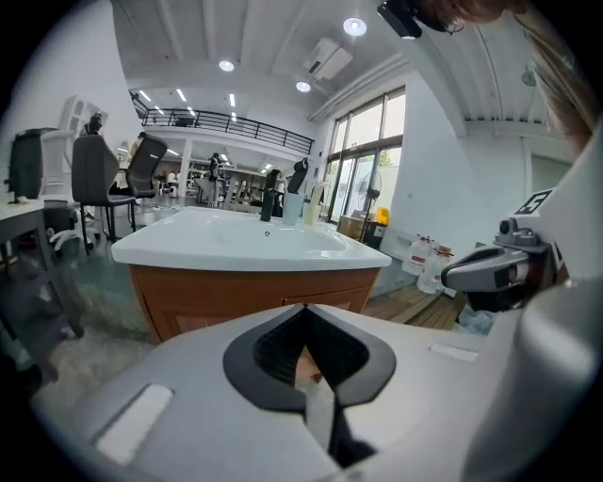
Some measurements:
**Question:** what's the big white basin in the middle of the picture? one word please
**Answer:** sink

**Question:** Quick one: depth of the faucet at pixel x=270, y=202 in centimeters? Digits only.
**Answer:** 50

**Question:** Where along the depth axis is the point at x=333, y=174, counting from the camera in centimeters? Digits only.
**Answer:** 494

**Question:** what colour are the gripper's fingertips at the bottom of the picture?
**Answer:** black

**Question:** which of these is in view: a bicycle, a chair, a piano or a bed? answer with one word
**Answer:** chair

